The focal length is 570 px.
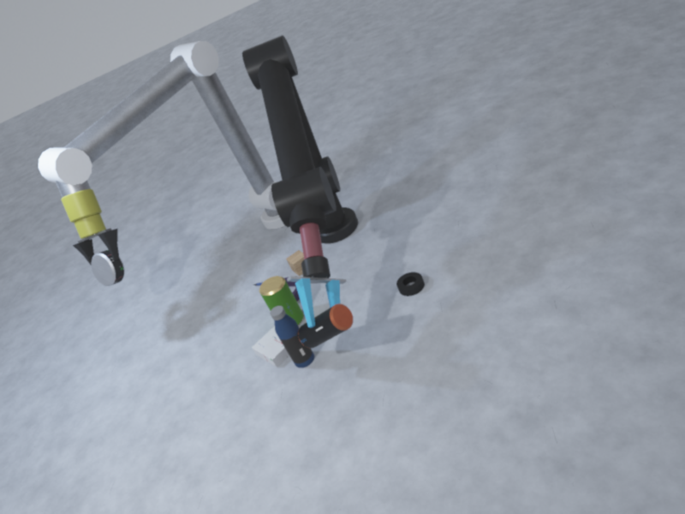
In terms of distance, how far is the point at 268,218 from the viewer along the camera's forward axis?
5.830 feet

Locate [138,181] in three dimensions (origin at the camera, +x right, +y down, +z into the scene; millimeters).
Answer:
(-918, -341, 2571)

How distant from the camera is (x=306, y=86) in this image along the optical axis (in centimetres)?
278.5

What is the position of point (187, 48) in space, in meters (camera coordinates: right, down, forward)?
(-0.399, -0.535, 1.468)

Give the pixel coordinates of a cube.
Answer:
(296, 262)

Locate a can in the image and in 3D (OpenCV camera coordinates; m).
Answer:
(281, 296), at (-0.141, 0.092, 1.317)

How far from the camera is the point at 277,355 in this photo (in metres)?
1.279

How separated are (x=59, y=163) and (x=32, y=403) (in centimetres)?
65.6

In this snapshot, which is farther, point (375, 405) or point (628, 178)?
point (628, 178)

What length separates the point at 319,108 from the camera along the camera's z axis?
2478mm

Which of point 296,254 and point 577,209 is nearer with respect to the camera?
point 577,209

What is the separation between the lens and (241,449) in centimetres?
113.7

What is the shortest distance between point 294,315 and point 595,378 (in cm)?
66.7

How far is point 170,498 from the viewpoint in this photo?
43.44 inches

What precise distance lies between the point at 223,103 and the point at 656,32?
1.454 metres

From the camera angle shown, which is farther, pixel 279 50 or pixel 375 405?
pixel 279 50

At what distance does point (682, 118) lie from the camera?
4.854 ft

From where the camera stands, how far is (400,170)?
1792 millimetres

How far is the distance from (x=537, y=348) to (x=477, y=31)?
74.29 inches
